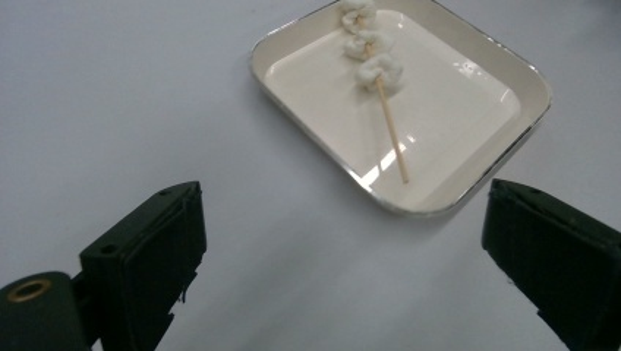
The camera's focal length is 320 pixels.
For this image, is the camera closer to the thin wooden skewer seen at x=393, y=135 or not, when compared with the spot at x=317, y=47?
Yes
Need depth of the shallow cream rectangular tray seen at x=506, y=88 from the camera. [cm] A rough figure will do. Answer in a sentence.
The distance from the camera to the shallow cream rectangular tray seen at x=506, y=88 is 22 cm.
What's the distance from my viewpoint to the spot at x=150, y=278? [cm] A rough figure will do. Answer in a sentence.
The spot at x=150, y=278 sits 7 cm from the camera.
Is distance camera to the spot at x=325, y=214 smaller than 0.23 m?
Yes
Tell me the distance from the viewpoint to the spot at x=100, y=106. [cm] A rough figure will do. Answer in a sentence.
Along the camera's viewing axis, the spot at x=100, y=106 is 19 cm out.
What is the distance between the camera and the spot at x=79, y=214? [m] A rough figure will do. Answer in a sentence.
In this image, the depth of the spot at x=79, y=214 is roughly 0.16 m.
